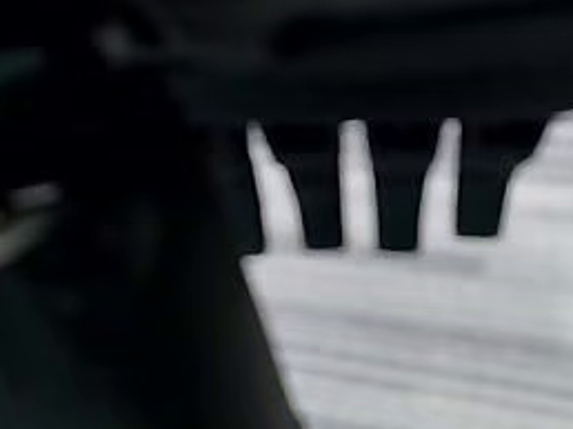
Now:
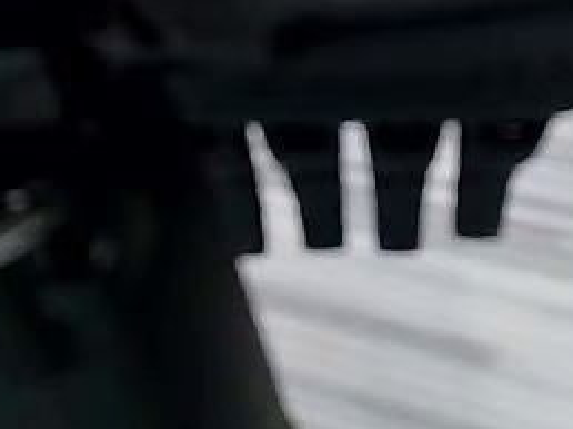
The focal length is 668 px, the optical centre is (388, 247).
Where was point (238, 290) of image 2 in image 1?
on the gripper
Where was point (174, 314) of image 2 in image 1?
on the gripper
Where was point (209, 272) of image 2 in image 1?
on the gripper
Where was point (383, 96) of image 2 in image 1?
on the gripper
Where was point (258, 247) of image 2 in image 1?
on the gripper
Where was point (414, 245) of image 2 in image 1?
on the gripper
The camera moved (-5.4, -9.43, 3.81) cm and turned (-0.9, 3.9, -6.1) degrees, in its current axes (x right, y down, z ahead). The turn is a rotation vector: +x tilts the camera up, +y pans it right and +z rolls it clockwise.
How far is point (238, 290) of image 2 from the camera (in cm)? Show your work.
Same point in image 1: it moves with the camera, so can't triangulate
Depth ≈ 7.9 cm
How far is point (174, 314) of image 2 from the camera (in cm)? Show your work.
Same point in image 1: it moves with the camera, so can't triangulate
Depth ≈ 6.9 cm
